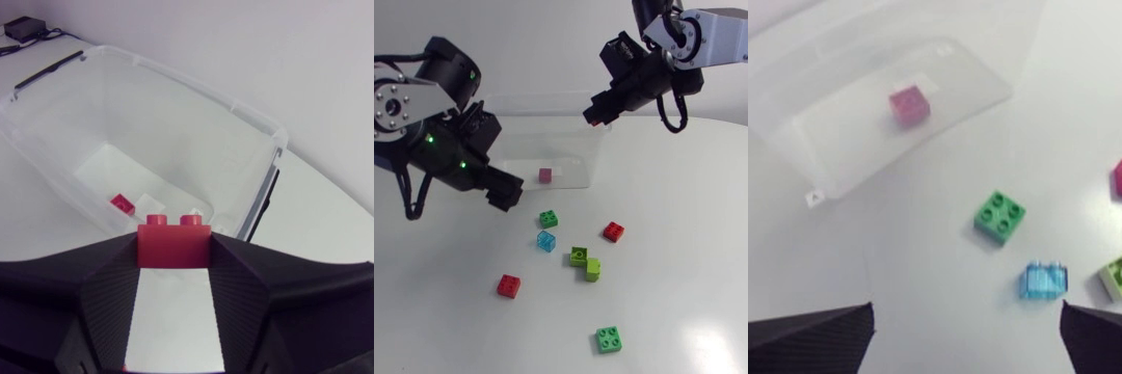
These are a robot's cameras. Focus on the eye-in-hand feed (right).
I'm about to grab the green brick at column 1002, row 214. How wide is it? Tell me briefly.
The estimated width of the green brick at column 1002, row 214 is 3.3 cm.
